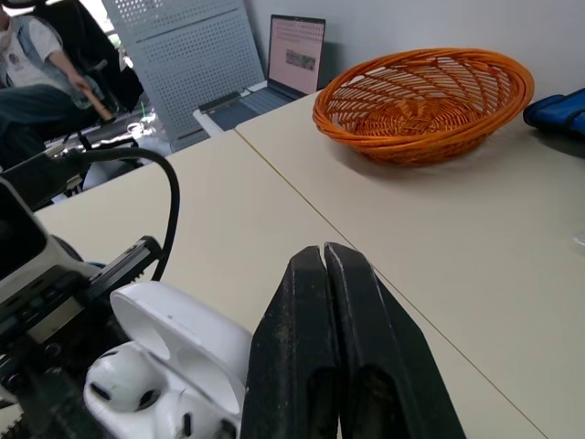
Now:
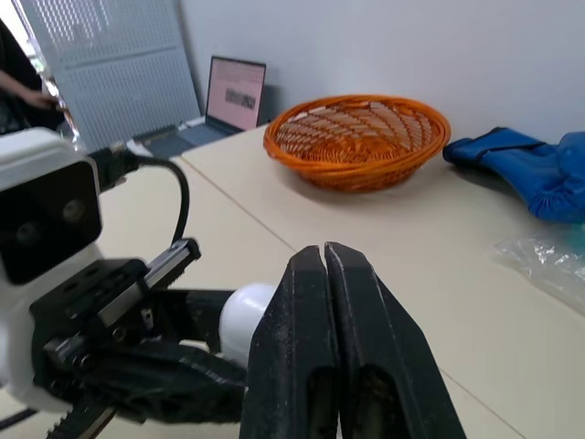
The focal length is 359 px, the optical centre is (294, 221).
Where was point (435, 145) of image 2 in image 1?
[510, 109]
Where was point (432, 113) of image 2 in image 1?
[512, 67]
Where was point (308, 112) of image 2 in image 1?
[365, 75]
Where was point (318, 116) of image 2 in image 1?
[376, 78]
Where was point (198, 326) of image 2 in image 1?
moved
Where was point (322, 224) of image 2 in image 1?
[372, 203]
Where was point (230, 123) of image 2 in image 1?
[291, 87]
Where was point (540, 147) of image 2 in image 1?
out of view
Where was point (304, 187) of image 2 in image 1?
[357, 161]
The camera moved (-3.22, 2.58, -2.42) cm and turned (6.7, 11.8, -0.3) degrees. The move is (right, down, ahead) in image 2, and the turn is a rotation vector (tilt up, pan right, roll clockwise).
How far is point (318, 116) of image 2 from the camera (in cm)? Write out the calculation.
Match in image 1: (376, 78)
Lens distortion: small
With the camera's turn undone = (376, 78) rotated by (-6.7, -11.8, 0.3) degrees = (300, 128)
Shift in x = 300 - 318 = -18 px
Pixels from centre = 300 - 294 = 6 px
Depth = (focal length * move right - pixels from centre * move ahead) / shift = (359 * (-3.22) - 6 * (-2.42)) / (-18) = (-1155.98 - (-14.52)) / (-18) = -1141.46 / (-18) = 63.4 cm
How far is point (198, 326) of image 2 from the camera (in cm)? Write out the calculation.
Match in image 1: it moved, so can't triangulate
Estimated depth ≈ 14.1 cm
